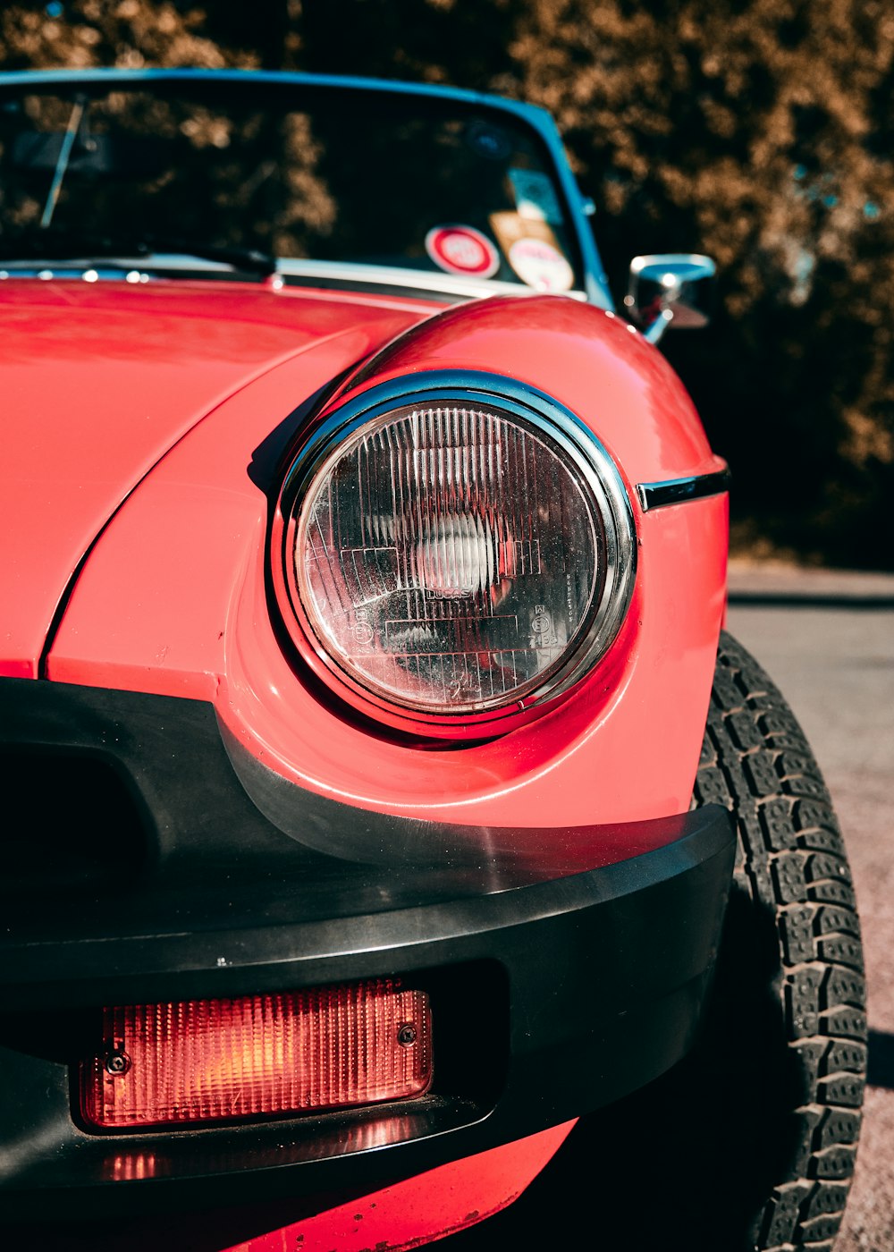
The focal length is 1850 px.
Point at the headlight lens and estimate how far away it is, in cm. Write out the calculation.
Position in the image: (457, 551)
Edges: (282, 536), (630, 566)
Size in pixels = √((630 - 282)² + (566 - 536)²) = 349 px
True size ≈ 20.8 cm
Distance from the camera = focal length × true size / size in pixels = 1850 × 20.8 / 349 = 110.3 cm
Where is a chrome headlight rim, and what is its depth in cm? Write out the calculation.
Position in the image: (541, 426)
Edges: (288, 461), (624, 616)
Size in pixels = √((624 - 288)² + (616 - 461)²) = 370 px
True size ≈ 22.0 cm
Distance from the camera = focal length × true size / size in pixels = 1850 × 22.0 / 370 = 110.0 cm
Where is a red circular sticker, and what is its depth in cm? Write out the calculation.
Position in the image: (462, 250)
Edges: (425, 237), (499, 266)
Size in pixels = √((499 - 425)² + (266 - 237)²) = 79 px
True size ≈ 7.7 cm
Distance from the camera = focal length × true size / size in pixels = 1850 × 7.7 / 79 = 180.3 cm
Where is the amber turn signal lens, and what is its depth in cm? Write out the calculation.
Position in the image: (258, 1055)
Edges: (80, 1078), (431, 1036)
Size in pixels = √((431 - 80)² + (1078 - 1036)²) = 354 px
True size ≈ 19.8 cm
Distance from the camera = focal length × true size / size in pixels = 1850 × 19.8 / 354 = 103.5 cm
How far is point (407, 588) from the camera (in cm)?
109.8
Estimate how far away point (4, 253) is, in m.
1.73
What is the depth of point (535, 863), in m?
1.06
